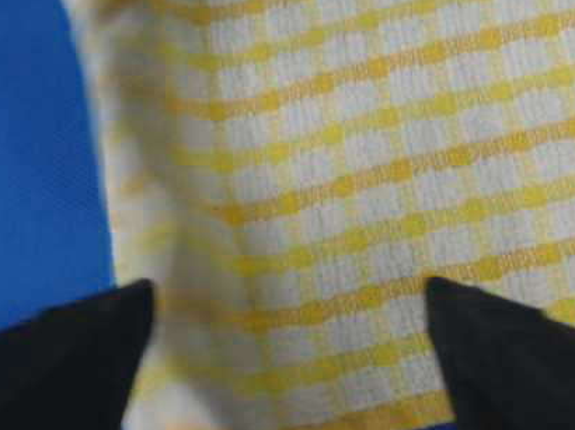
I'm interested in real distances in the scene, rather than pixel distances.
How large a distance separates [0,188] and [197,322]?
72mm

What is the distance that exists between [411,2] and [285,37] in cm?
3.1

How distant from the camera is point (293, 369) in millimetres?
197

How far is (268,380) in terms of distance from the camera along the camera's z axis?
19.6 cm

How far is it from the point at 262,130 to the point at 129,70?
3.6 centimetres

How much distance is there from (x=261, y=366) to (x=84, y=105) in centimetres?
8.8

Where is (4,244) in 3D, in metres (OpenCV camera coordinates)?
(-0.071, 0.007, 0.229)

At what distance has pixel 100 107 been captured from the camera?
221 millimetres

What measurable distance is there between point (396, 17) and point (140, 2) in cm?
6.3

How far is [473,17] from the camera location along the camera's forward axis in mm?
216

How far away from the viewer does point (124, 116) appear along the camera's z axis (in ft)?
0.716

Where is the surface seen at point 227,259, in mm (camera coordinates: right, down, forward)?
(-13, 10, 205)

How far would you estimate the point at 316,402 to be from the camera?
0.634 ft

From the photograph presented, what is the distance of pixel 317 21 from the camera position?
0.733 ft

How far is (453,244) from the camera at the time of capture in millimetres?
200

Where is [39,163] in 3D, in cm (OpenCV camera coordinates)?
(-6.3, -1.3, 23.5)

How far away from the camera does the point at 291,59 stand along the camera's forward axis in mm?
222

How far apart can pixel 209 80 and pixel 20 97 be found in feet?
0.183
